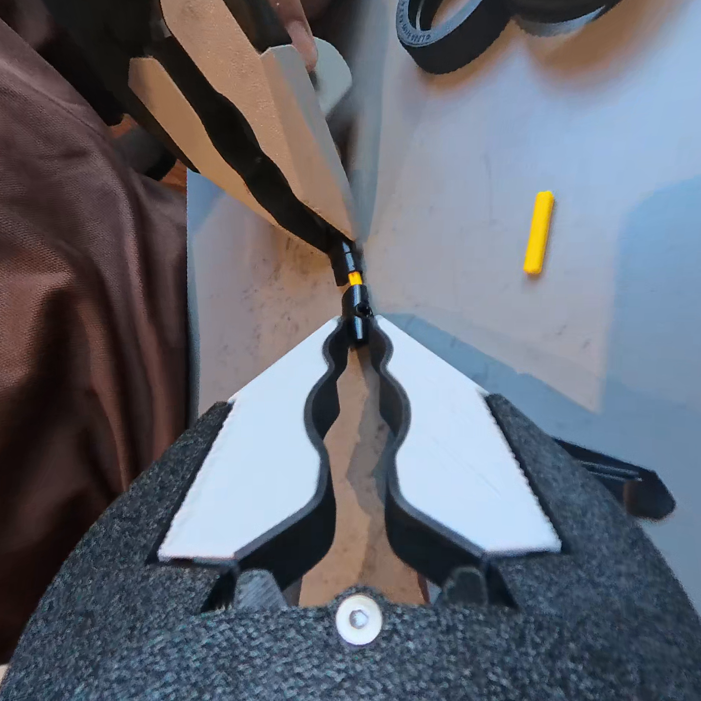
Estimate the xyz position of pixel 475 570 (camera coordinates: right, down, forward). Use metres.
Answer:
(0.019, 0.034, 0.060)

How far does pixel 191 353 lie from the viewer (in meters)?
0.252

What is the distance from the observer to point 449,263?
13.7cm

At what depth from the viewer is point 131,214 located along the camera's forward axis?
0.845 feet

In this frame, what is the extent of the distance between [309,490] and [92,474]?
202mm

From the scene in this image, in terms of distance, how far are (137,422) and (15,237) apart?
0.373 ft

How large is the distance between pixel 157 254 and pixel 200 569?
250 millimetres

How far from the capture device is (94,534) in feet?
0.218

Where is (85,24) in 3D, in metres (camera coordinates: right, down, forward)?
(-0.096, -0.118, 0.153)

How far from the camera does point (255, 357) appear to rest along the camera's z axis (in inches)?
8.11

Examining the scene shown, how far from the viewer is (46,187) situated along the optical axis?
0.237m

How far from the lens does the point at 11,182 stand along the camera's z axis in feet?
0.742

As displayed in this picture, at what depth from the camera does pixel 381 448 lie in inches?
5.70

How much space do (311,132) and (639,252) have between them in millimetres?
105

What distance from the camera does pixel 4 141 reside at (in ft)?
0.751

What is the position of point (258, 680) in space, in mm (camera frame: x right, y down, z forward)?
(-10, 38, 45)
